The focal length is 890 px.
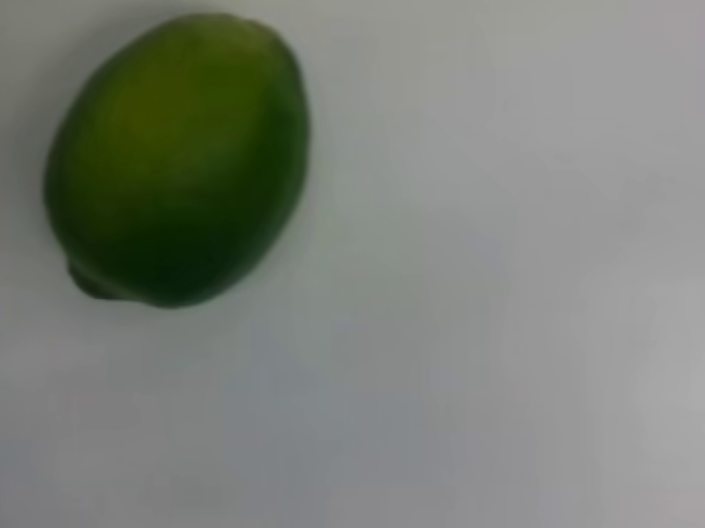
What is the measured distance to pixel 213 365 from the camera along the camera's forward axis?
262 mm

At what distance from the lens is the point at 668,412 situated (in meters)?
0.26

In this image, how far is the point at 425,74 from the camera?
0.840 ft

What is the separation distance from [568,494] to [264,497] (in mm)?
88

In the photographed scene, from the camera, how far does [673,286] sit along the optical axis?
25.4 centimetres

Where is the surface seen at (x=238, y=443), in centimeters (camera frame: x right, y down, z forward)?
(-3.4, 5.3, 26.3)

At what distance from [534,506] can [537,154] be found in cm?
10.1

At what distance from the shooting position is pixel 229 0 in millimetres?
259

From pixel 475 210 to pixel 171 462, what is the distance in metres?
0.12

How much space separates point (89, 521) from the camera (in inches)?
10.49

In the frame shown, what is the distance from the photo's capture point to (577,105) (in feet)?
0.83

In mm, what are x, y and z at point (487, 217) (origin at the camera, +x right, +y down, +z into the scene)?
(39, -13, 256)

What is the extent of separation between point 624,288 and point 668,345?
20mm

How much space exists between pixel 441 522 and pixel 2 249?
6.03 inches

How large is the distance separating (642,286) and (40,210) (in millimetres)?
176

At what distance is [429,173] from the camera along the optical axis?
25.7 centimetres

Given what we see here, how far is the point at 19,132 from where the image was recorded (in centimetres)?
26.2

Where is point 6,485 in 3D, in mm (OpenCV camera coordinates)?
(-105, 67, 267)
